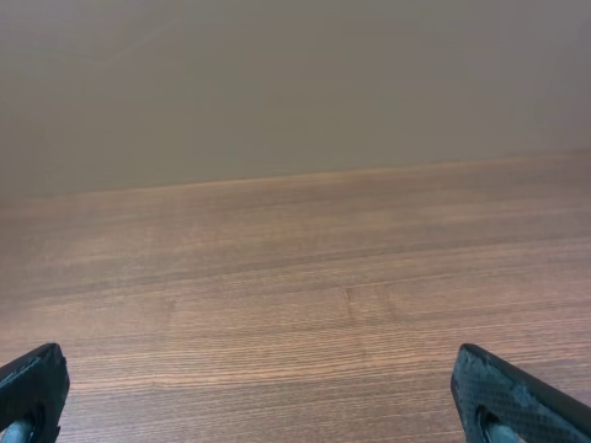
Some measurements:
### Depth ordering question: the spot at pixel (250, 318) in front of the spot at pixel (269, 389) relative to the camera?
no

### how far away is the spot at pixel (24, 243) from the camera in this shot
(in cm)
48.2 cm

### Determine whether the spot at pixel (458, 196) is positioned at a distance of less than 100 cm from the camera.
yes

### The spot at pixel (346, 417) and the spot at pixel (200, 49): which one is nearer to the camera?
the spot at pixel (346, 417)

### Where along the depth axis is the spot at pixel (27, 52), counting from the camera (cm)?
49.7 cm

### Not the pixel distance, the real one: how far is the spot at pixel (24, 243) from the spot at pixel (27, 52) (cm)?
25.3 cm

